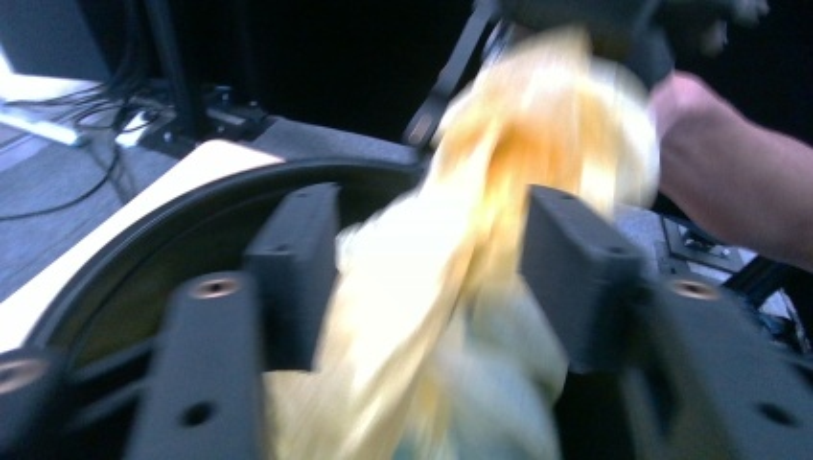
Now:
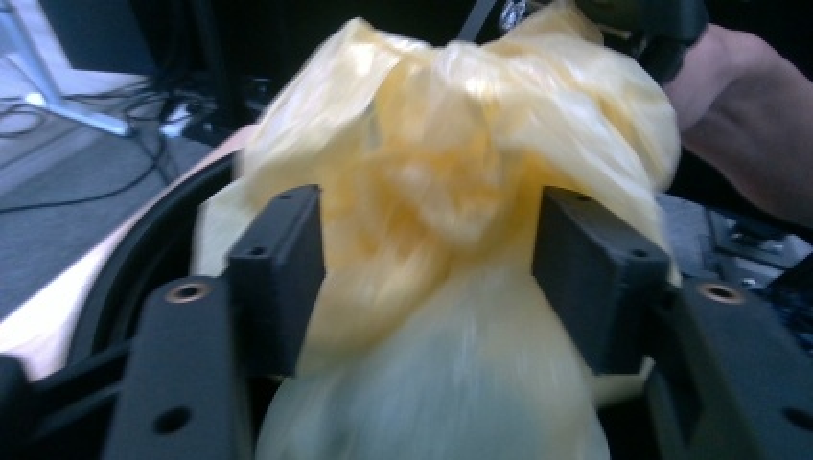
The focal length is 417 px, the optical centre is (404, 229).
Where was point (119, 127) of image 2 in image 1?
[68, 136]
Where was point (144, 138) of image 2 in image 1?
[96, 148]
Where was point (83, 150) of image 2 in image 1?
[27, 160]
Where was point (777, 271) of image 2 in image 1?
[725, 274]
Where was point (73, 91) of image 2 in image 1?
[17, 97]
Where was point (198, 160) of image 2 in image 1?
[160, 171]
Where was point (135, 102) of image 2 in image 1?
[85, 110]
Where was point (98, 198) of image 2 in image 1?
[45, 212]
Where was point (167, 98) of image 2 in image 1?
[122, 106]
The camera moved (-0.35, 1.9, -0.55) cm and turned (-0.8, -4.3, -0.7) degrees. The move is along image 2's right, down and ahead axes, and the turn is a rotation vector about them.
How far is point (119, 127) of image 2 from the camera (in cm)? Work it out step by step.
Same point in image 1: (68, 136)
Lens distortion: small
With the camera's turn undone = (68, 136) rotated by (0.8, 4.3, 0.7) degrees = (117, 131)
Disparity in y = 131 - 127 = 4 px, too small to triangulate
Depth ≈ 161.4 cm
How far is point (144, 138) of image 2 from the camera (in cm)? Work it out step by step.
Same point in image 1: (96, 148)
Lens distortion: small
With the camera's turn undone = (96, 148) rotated by (0.8, 4.3, 0.7) degrees = (142, 143)
Disparity in y = 143 - 138 = 5 px, too small to triangulate
Depth ≈ 161.4 cm
